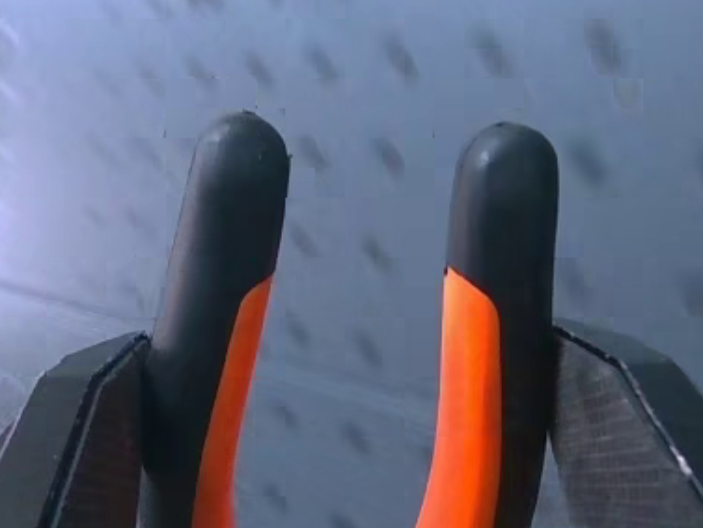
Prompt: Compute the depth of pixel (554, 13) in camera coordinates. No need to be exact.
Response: Its depth is about 0.15 meters.

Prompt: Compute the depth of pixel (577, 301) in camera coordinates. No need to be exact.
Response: Its depth is about 0.15 meters.

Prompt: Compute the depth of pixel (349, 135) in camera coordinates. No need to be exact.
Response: Its depth is about 0.18 meters.

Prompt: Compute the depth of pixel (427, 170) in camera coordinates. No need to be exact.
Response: Its depth is about 0.16 meters.

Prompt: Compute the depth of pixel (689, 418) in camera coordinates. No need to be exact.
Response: Its depth is about 0.07 meters.

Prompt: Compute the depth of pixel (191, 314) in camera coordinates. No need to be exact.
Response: Its depth is about 0.09 meters.

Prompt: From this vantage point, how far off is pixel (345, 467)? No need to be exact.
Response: Estimated at 0.18 meters.

